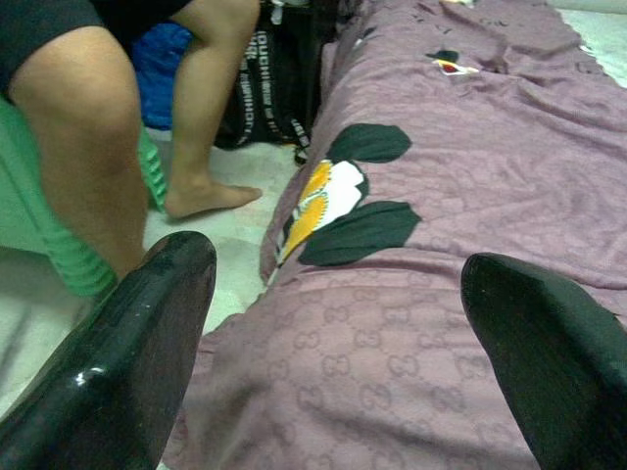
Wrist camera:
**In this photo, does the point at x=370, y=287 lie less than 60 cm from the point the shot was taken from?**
Yes

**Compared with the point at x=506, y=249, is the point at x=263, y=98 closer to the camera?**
No

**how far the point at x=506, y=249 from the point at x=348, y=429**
17.9 cm

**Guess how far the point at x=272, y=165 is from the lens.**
115.1 cm

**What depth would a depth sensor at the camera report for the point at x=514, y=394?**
8.0 cm

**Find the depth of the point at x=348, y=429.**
19.4 cm

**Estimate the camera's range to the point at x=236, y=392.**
25.5 cm

